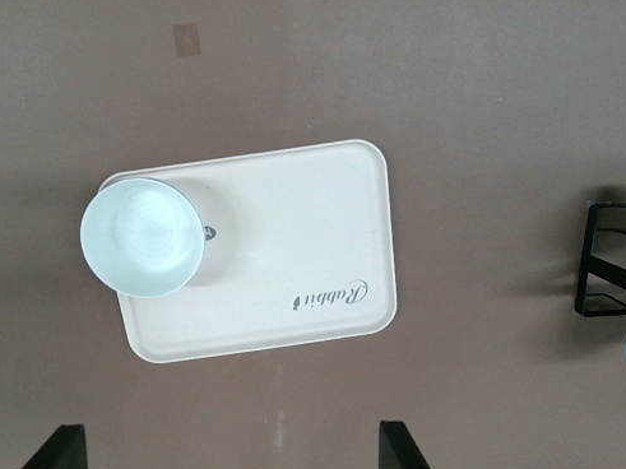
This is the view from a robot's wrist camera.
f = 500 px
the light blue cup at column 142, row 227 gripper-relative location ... left: 120 mm, up: 50 mm, forward: 357 mm
